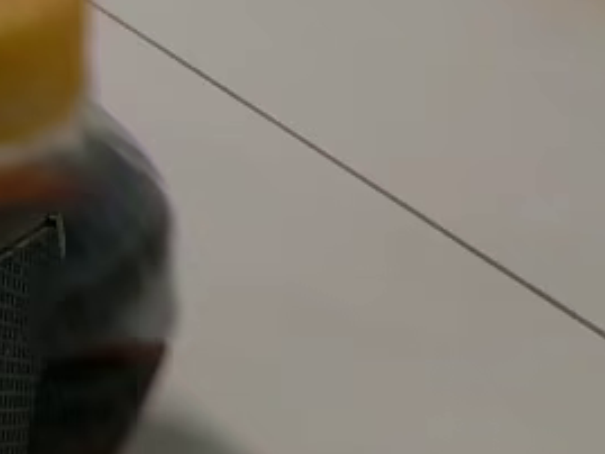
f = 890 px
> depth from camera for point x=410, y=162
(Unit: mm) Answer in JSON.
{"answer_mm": 357}
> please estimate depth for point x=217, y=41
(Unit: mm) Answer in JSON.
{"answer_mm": 425}
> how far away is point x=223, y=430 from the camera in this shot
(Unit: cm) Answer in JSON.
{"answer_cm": 24.4}
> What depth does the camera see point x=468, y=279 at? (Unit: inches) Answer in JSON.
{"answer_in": 12.1}
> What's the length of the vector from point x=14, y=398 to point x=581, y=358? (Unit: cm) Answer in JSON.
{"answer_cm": 22.6}
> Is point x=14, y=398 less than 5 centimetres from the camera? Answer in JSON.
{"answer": false}
